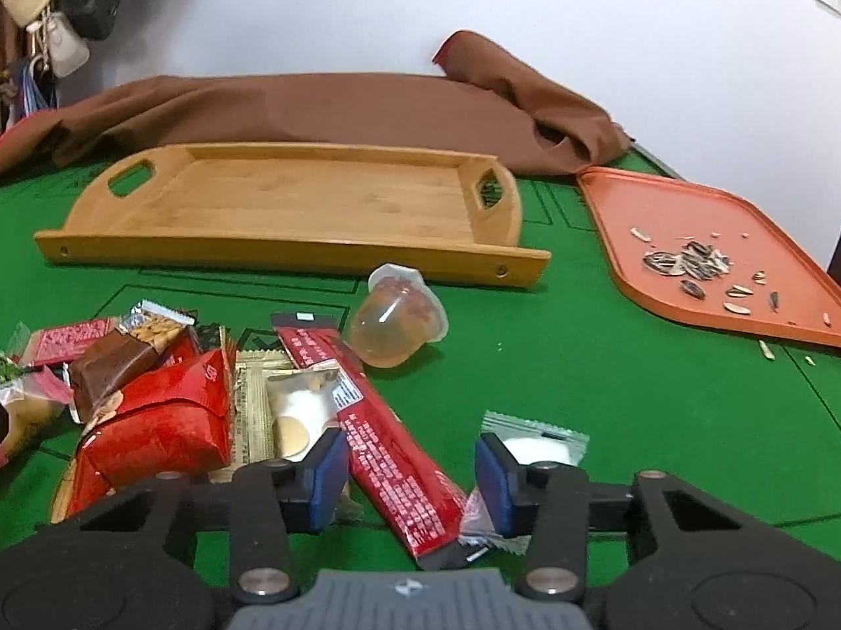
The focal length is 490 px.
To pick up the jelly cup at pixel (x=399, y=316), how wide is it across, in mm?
47 millimetres

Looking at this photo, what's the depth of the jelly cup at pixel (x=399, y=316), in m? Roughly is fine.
0.23 metres

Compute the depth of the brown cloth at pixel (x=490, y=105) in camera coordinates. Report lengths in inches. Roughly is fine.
24 inches

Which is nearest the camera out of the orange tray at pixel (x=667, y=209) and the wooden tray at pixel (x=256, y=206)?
the wooden tray

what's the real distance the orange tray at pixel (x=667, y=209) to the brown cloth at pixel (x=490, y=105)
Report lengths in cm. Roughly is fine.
27 centimetres

